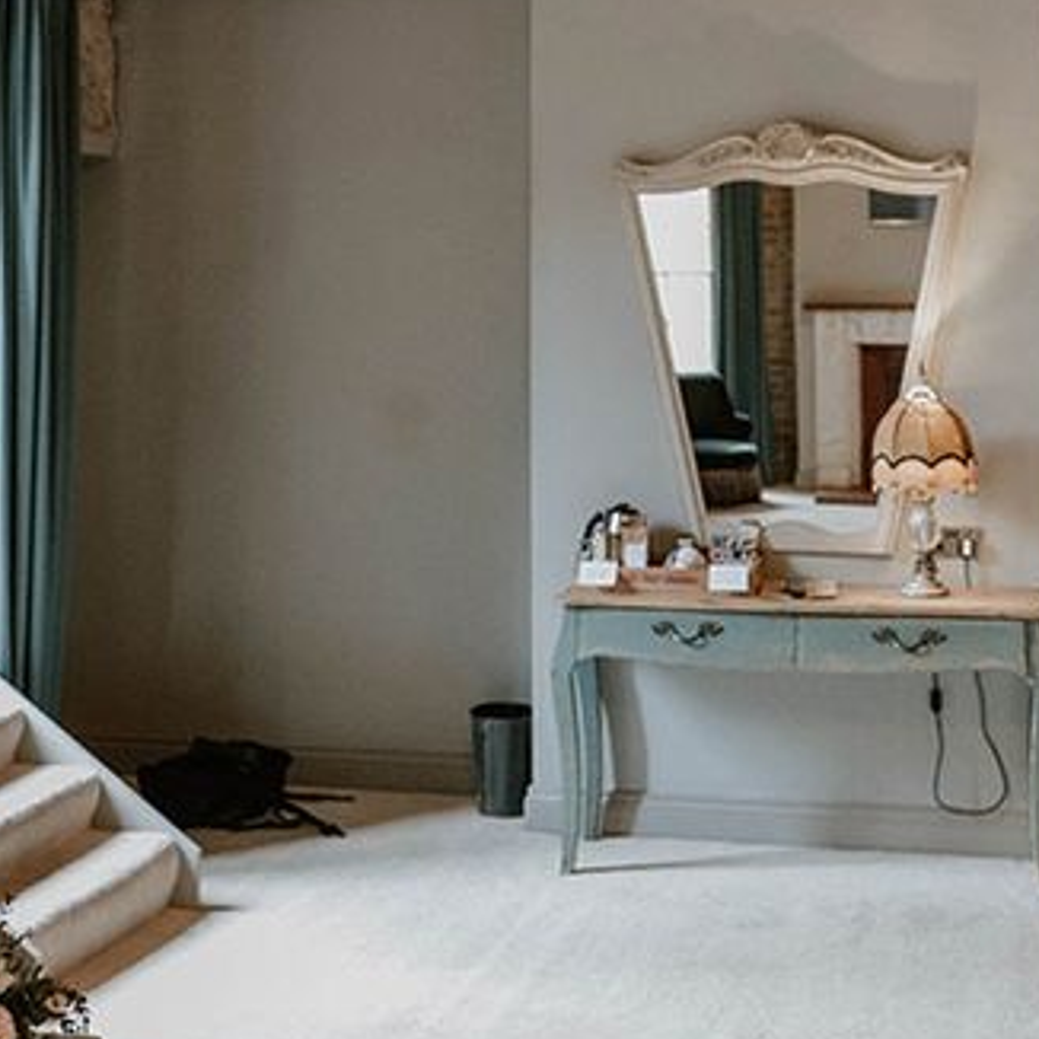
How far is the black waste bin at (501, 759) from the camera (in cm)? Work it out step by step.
Edge pixels: (500, 701), (502, 818)
Physical size ≈ 36.7 cm
Size in pixels = √((502 - 500)² + (818 - 701)²) = 117 px
Focal length ≈ 2140 px
Depth = focal length × physical size / size in pixels = 2140 × 36.7 / 117 = 671.3 cm
